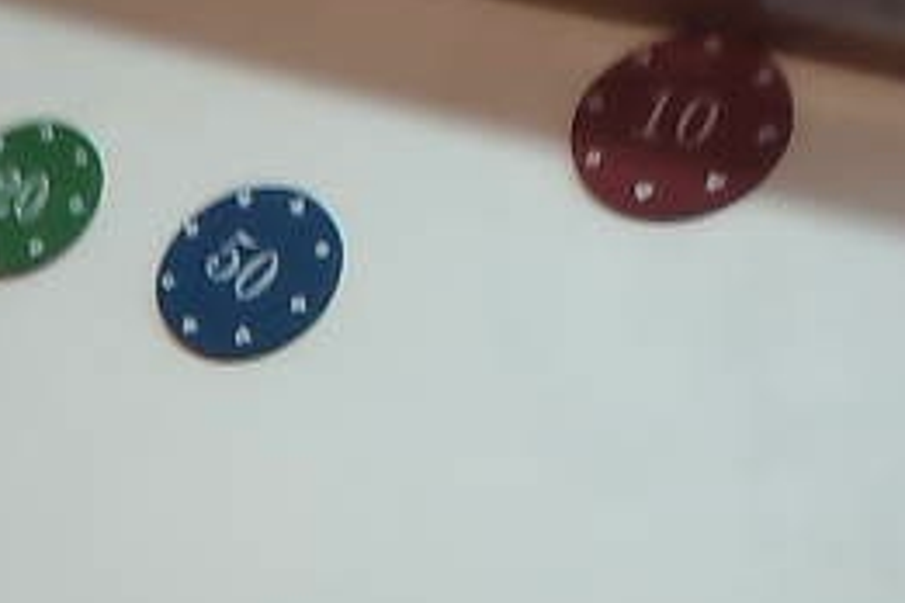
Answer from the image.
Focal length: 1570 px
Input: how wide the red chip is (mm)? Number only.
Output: 38
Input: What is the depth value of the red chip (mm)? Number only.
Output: 289
